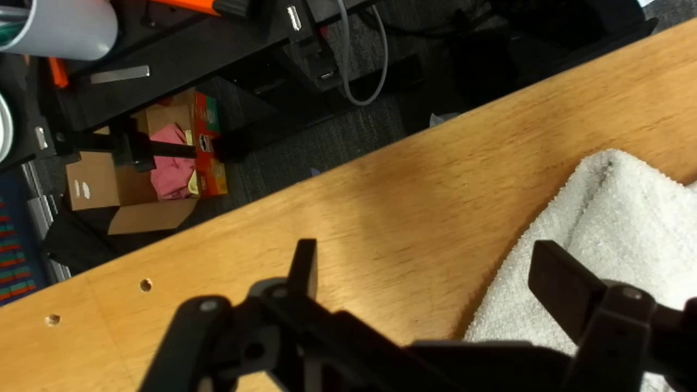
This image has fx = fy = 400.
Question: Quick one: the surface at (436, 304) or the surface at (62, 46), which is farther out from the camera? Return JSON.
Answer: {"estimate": "surface at (62, 46)"}

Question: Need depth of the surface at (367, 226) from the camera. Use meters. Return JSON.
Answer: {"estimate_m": 0.265}

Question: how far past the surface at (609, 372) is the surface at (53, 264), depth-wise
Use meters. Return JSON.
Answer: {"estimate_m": 1.168}

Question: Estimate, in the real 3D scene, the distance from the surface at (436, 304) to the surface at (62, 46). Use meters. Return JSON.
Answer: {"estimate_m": 0.344}

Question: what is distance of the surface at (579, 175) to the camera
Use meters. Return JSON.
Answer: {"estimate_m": 0.238}

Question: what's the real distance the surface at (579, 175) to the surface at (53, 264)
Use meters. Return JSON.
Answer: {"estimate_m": 1.478}

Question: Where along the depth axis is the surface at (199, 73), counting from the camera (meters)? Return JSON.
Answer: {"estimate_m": 0.358}

